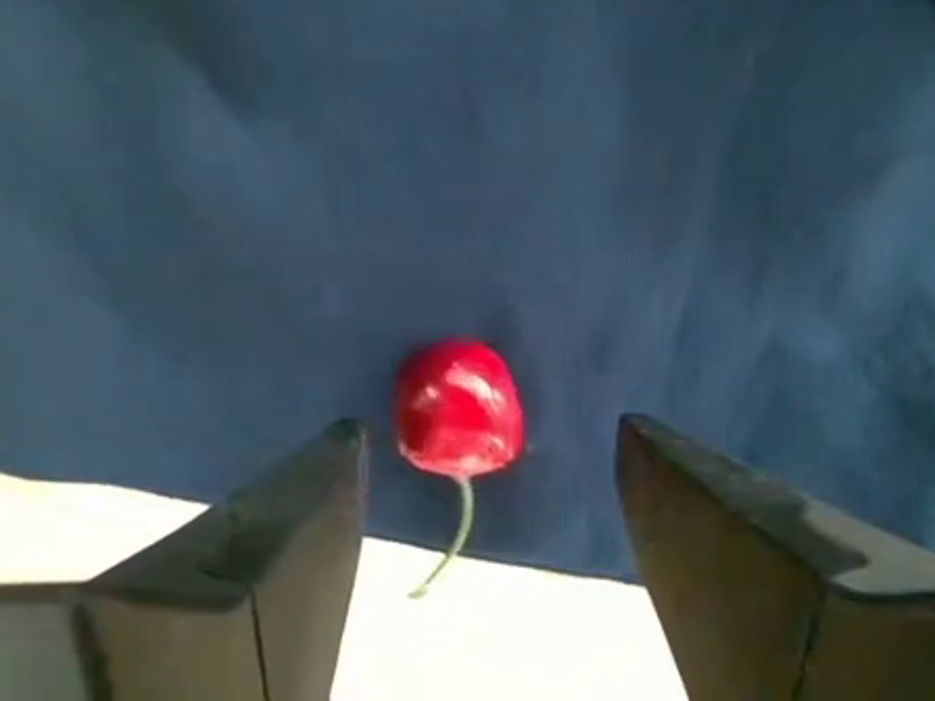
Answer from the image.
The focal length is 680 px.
What's the camera depth reading for the navy cloth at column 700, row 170? Give it in inches.
4.3
teleop check: sideways distance from claw to the red cherry? Give it in inches.
left by 0.3
Work out how far left or right the navy cloth is from the claw. Give it in inches.
right by 1.2
The red cherry is how far from the camera? Give it in inches.
4.5
In the wrist camera image, does the gripper need to move up or down to point straight at the navy cloth?
up
